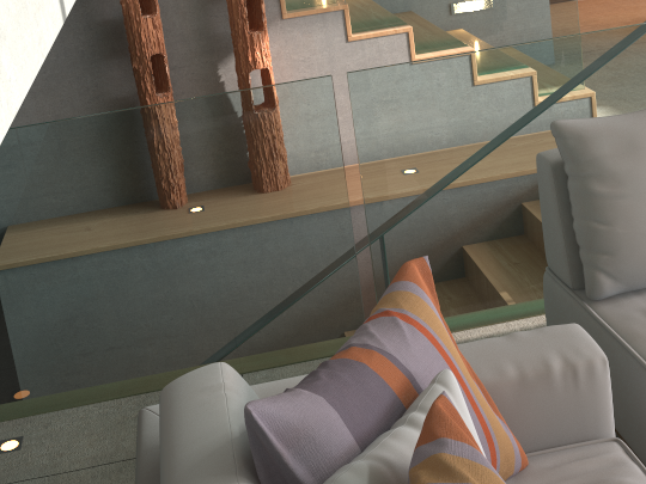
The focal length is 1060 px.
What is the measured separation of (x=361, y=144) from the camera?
3479mm

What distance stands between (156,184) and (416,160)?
863mm

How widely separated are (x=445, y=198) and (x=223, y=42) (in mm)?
2137

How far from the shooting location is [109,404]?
11.9 ft

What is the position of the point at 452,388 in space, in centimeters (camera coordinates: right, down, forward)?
(23, 26, 196)

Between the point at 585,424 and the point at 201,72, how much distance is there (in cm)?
344

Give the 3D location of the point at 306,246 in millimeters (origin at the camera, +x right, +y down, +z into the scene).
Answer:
(-54, 14, 3576)

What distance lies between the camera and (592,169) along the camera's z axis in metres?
2.89

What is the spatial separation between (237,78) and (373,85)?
1983 millimetres

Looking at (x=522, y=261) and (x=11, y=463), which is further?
(x=522, y=261)

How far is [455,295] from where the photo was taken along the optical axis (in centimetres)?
373

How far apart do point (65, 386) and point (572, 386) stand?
1.89 m

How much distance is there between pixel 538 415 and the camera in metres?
2.36

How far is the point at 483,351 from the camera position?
7.95 ft

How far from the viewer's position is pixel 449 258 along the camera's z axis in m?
3.67

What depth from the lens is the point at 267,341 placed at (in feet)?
12.1

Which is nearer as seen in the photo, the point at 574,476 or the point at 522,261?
the point at 574,476

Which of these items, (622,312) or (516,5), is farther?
(516,5)

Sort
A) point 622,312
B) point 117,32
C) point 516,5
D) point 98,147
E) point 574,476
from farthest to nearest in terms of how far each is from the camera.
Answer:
point 516,5, point 117,32, point 98,147, point 622,312, point 574,476

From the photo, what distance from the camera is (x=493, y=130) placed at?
3.53 metres

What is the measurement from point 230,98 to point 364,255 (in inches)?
79.7

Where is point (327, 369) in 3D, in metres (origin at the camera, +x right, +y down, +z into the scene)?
(0.01, 0.22, 1.94)

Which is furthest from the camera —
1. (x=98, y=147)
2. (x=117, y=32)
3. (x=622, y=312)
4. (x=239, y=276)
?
(x=117, y=32)
